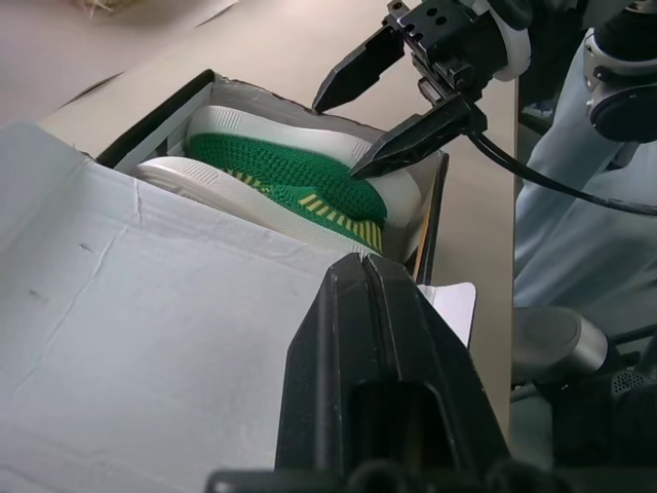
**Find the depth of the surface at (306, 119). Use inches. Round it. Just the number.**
10

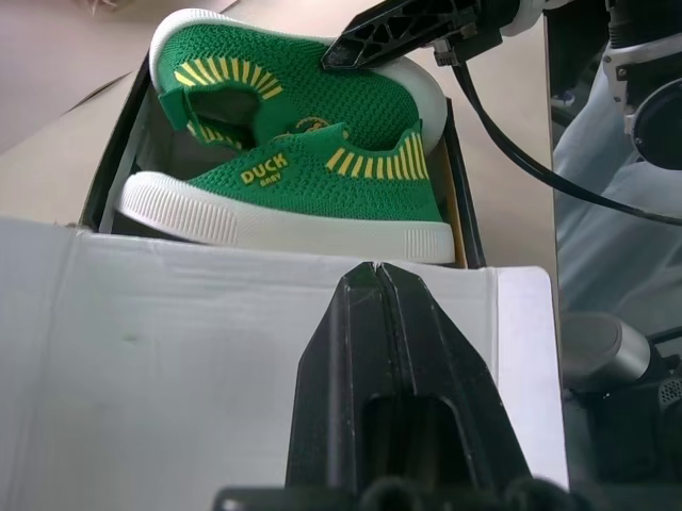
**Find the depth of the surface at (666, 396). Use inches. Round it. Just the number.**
13

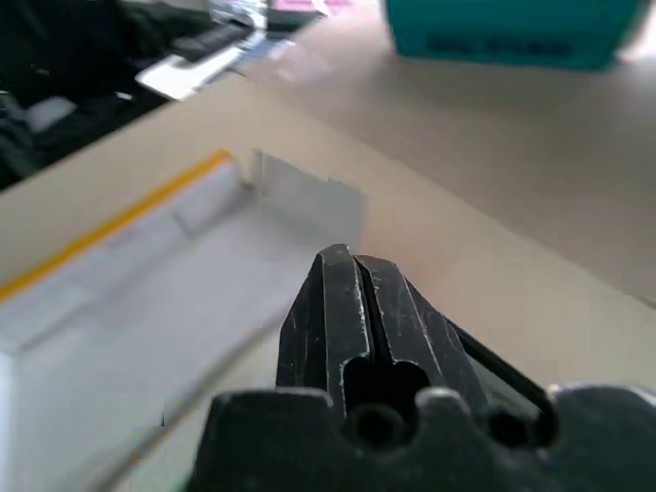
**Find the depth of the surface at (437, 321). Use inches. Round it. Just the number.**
3

